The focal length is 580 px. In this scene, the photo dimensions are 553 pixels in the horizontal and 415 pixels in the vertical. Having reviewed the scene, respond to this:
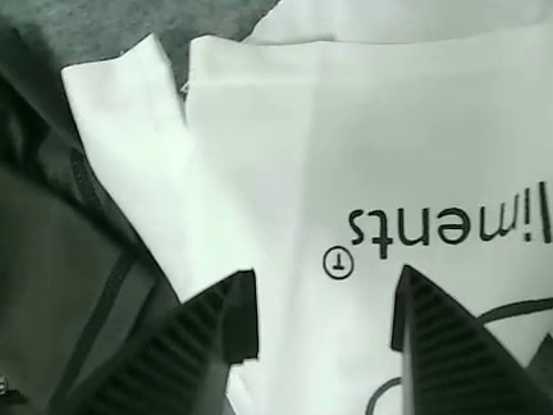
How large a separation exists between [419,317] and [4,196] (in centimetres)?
17.8

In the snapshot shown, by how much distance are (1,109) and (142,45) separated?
6.2 centimetres

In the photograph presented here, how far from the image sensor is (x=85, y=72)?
23.3cm

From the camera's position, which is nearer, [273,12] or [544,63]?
[544,63]

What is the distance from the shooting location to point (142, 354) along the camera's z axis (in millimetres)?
103

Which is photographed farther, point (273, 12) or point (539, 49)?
point (273, 12)

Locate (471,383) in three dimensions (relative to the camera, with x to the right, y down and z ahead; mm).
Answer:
(31, 28, 93)

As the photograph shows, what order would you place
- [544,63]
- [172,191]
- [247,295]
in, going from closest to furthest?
[247,295] → [544,63] → [172,191]

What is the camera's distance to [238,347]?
0.120 m

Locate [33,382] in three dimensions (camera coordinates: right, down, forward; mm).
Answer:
(-96, 69, 234)

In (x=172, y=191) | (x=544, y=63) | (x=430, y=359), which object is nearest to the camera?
(x=430, y=359)

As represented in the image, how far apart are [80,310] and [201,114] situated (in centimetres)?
9.3

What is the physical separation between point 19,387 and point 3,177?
83 mm

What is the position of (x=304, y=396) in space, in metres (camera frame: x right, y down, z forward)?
(0.010, 0.065, 0.203)

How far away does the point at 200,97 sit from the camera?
21.5 cm

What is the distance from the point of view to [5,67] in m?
0.245

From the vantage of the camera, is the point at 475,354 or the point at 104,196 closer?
the point at 475,354

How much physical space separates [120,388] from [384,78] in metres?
0.147

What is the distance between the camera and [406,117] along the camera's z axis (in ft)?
0.663

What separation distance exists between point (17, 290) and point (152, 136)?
81mm

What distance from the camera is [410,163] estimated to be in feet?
0.658

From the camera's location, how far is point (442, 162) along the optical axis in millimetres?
199

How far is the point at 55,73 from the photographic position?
26.7cm
